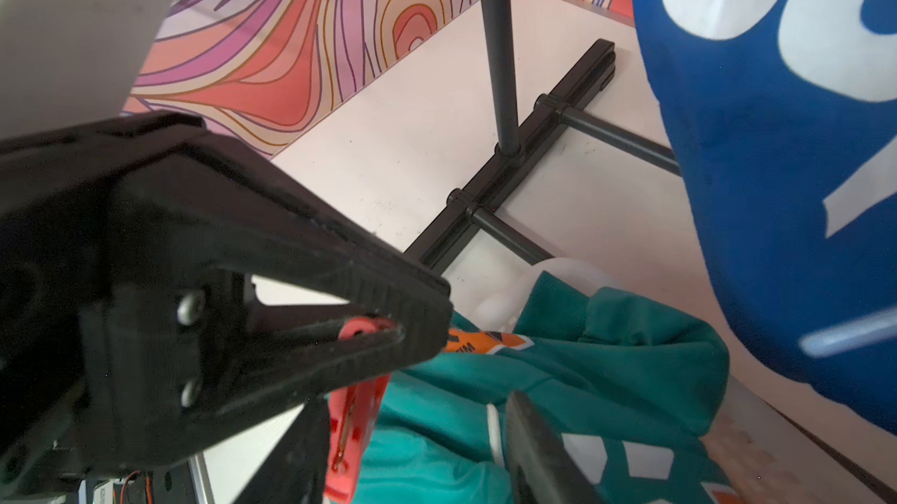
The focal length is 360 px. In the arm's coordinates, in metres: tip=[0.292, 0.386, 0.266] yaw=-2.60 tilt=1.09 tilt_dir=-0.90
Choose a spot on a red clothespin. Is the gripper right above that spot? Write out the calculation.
Red clothespin: at (362, 410)
Where the gripper would land: (469, 446)
Gap right in the image: about -0.022 m
Gap up in the image: about 0.003 m
Image right, in the arm's axes = (cos(yaw), sin(yaw)) = (cos(-2.60), sin(-2.60)) = (-0.857, -0.516)
Image up, in the arm's axes = (-sin(yaw), cos(yaw)) = (0.516, -0.857)
Move = gap right * image right + gap up * image up = -0.022 * (-0.857, -0.516) + 0.003 * (0.516, -0.857) = (0.020, 0.009) m
Target = tip + move = (0.292, 0.386) + (0.020, 0.009) = (0.312, 0.395) m
Distance to move = sqrt(0.020^2 + 0.009^2) = 0.022 m
Lined up (within 0.02 m)? 0.022 >= 0.02, so no
